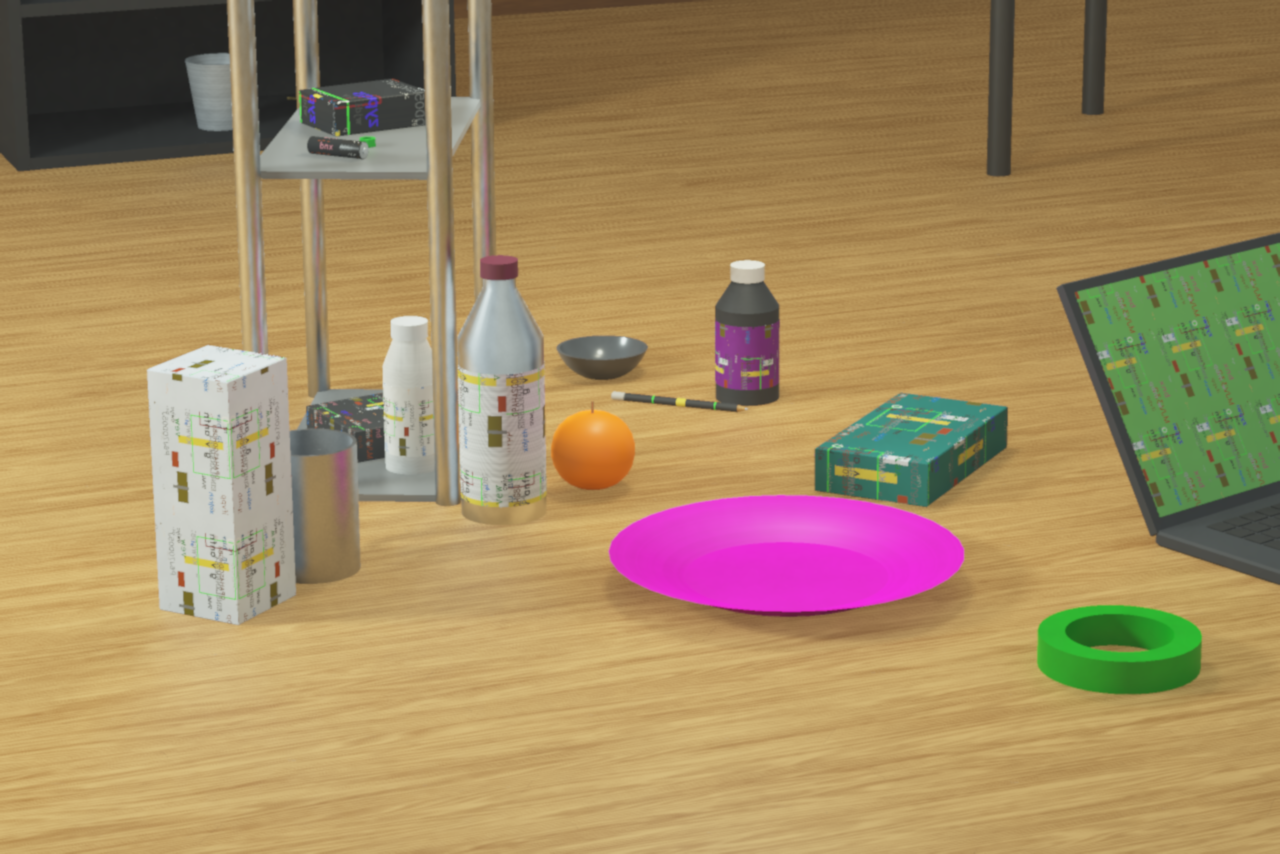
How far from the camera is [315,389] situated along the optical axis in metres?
2.962

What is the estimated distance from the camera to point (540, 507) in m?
2.633

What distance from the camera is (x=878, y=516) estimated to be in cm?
257.2

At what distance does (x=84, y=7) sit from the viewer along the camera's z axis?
151.60 inches

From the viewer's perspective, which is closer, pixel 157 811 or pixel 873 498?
pixel 157 811

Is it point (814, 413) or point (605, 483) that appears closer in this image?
point (605, 483)

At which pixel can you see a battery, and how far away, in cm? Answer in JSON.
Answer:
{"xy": [337, 147], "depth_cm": 264.5}

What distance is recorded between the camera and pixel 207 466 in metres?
2.380

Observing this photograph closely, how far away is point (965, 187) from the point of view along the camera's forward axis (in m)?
3.757

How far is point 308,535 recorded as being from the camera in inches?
97.58

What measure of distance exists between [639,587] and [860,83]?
1.980 metres

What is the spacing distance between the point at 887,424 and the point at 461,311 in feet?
2.104

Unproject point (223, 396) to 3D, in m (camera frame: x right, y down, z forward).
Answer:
(-0.296, -0.022, 2.356)

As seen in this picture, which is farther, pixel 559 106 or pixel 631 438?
pixel 559 106

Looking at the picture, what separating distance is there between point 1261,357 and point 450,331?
2.153 ft

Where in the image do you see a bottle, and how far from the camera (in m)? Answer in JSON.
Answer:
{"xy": [747, 339], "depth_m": 2.912}

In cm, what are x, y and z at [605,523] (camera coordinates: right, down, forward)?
(-2.7, 7.6, 262.1)

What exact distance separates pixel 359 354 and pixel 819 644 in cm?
86.9

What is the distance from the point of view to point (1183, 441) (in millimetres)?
2601
